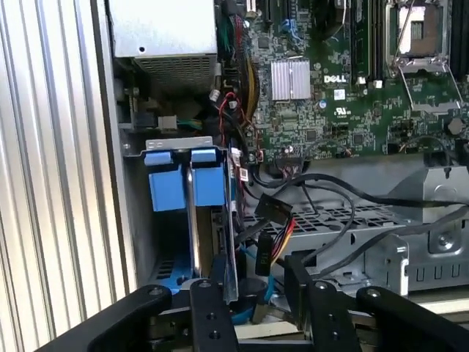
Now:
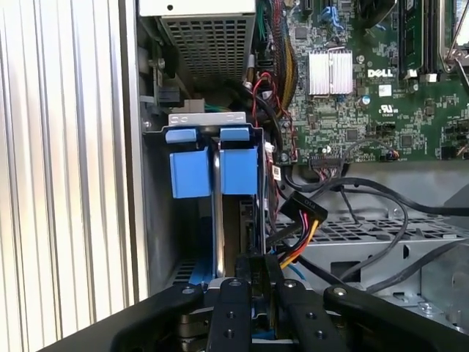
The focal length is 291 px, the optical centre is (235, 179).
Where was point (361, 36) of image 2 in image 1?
[318, 45]
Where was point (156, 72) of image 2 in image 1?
[132, 100]
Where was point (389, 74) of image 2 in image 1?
[343, 79]
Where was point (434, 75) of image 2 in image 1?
[380, 81]
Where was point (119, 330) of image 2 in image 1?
on the gripper
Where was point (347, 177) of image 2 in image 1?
[308, 173]
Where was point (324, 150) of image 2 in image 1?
[286, 150]
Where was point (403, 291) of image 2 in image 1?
[351, 271]
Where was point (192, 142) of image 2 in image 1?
[167, 164]
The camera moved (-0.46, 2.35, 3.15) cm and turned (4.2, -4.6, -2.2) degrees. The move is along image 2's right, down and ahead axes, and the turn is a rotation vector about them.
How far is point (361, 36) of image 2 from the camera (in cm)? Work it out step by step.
Same point in image 1: (318, 45)
Lens distortion: small
Without the rotation = (318, 45) rotated by (-4.2, 4.6, 2.2) degrees = (346, 71)
Shift in y = 71 - 36 = 35 px
Pixels from centre = 71 - 179 = -108 px
Depth = (focal length × move down - pixels from centre × move ahead) / shift = (291 × 2.35 - (-108) × 3.15) / 35 = (683.85 - (-340.2)) / 35 = 1024.05 / 35 = 29.3 cm
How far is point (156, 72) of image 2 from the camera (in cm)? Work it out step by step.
Same point in image 1: (132, 100)
Lens distortion: small
Without the rotation = (132, 100) rotated by (-4.2, 4.6, 2.2) degrees = (162, 121)
Shift in y = 121 - 72 = 49 px
Pixels from centre = 121 - 179 = -58 px
Depth = (focal length × move down - pixels from centre × move ahead) / shift = (291 × 2.35 - (-58) × 3.15) / 49 = (683.85 - (-182.7)) / 49 = 866.55 / 49 = 17.7 cm
